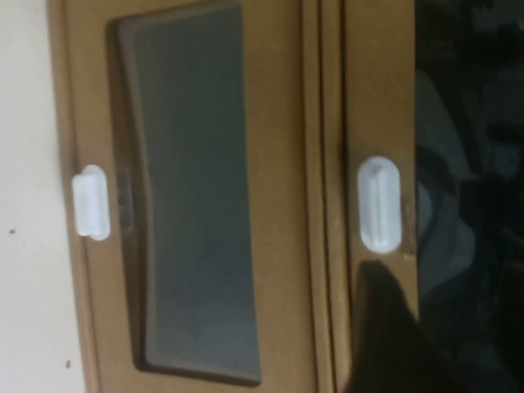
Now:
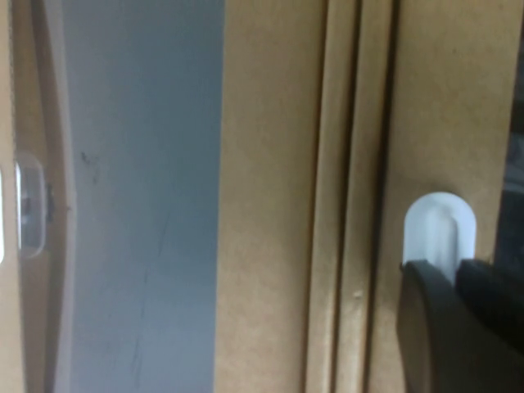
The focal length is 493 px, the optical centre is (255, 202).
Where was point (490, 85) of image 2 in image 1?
[397, 88]
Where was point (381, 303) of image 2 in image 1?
[351, 226]
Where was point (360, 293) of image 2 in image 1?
[337, 222]
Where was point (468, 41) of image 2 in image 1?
[381, 64]
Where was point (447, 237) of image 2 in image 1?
[382, 179]
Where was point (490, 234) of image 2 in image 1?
[408, 176]
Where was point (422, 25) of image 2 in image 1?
[354, 58]
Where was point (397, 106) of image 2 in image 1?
[346, 106]
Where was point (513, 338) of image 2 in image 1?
on the gripper
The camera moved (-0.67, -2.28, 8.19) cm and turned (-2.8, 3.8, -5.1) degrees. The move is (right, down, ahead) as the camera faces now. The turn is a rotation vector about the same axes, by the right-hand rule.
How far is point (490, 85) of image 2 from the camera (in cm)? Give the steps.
Match in image 1: (397, 88)
Lens distortion: small
Corrected for the turn = (397, 88) rotated by (2.8, -3.8, 5.1) degrees = (374, 76)
Parallax in x = 374 − 490 = -116 px
Pixels from centre = 374 − 255 = 119 px
Depth = (focal length × move right − pixels from centre × move ahead) ÷ parallax = (493 × (-0.67) − 119 × 8.19) ÷ (-116) = (-330.31 − 974.61) ÷ (-116) = -1304.92 ÷ (-116) = 11.2 cm
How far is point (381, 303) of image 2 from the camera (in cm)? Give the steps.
Match in image 1: (351, 226)
Lens distortion: small
Corrected for the turn = (351, 226) rotated by (2.8, -3.8, 5.1) degrees = (316, 209)
Parallax in y = 209 − 303 = -94 px
Pixels from centre = 209 − 202 = 7 px
Depth = (focal length × move down − pixels from centre × move ahead) ÷ parallax = (493 × (-2.28) − 7 × 8.19) ÷ (-94) = (-1124.04 − 57.33) ÷ (-94) = -1181.37 ÷ (-94) = 12.6 cm
